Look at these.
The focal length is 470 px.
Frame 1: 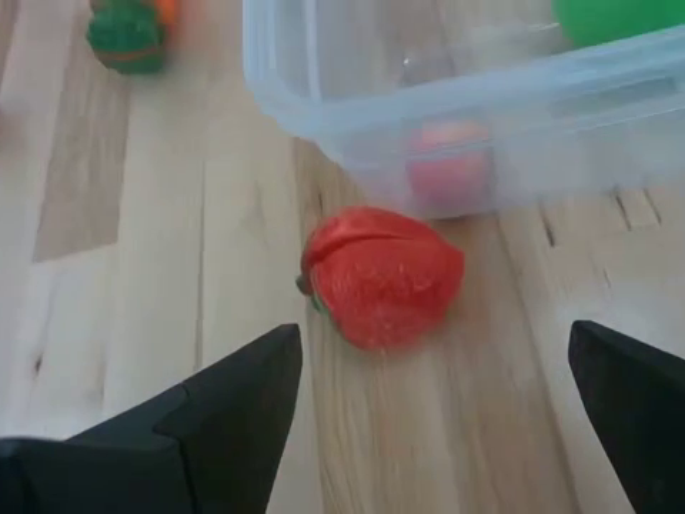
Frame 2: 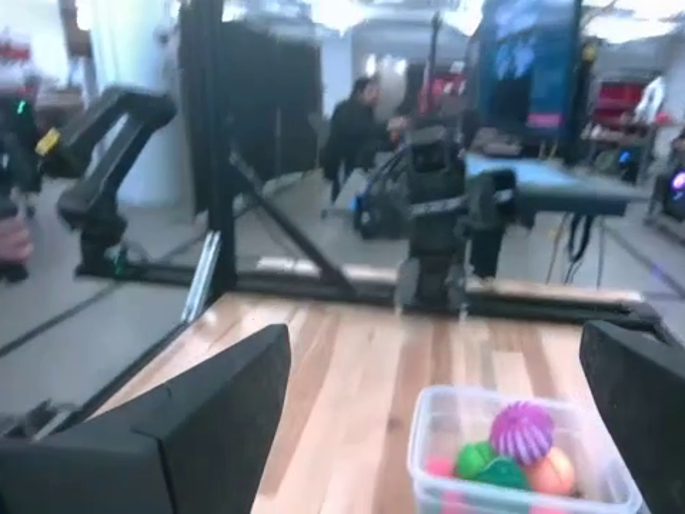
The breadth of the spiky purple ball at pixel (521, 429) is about 5.6 cm.
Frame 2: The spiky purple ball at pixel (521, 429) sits 38.7 cm from the camera.
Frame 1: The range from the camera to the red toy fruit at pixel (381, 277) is 13.3 cm.
